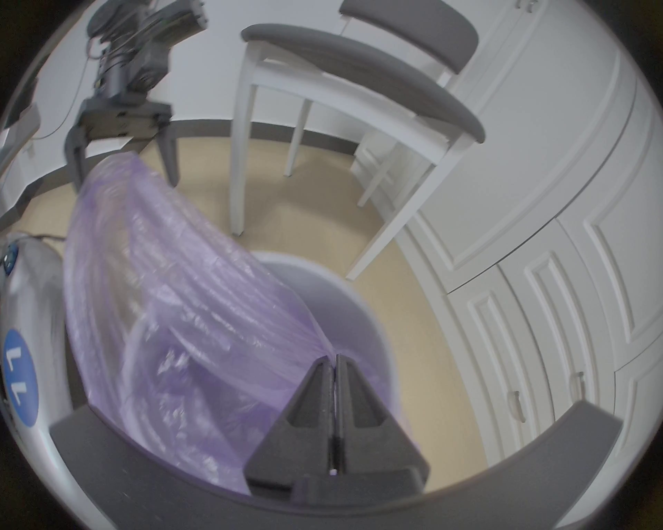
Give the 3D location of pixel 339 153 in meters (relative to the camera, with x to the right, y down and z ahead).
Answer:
(0.052, -0.705, 1.006)

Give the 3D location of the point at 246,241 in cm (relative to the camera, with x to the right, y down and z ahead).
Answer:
(-22.6, -6.4, 44.2)

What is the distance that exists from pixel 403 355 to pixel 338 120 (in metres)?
1.14

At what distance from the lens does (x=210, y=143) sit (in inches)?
25.37

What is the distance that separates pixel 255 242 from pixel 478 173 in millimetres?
633

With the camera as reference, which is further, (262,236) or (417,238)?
(417,238)

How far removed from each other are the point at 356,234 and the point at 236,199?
1.310ft

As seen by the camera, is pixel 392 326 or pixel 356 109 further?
pixel 392 326

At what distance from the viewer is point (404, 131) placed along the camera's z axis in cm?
20.6

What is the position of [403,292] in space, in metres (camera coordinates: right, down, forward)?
(0.232, 0.084, 0.549)

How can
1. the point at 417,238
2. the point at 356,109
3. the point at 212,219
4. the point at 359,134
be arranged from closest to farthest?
1. the point at 356,109
2. the point at 212,219
3. the point at 417,238
4. the point at 359,134

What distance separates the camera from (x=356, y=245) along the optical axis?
584 millimetres

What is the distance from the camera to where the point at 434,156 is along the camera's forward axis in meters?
0.22

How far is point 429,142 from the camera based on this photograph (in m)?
0.21

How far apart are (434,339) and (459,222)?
0.36 metres

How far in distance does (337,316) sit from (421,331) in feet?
1.38

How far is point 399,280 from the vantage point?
57.0 cm

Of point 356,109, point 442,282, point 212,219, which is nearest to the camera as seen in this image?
point 356,109

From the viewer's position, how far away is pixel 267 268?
0.17 metres

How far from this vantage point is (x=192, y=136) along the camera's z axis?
63.0cm

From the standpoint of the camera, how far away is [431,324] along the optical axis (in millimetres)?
515

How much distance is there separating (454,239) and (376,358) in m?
0.47

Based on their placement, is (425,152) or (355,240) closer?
(425,152)
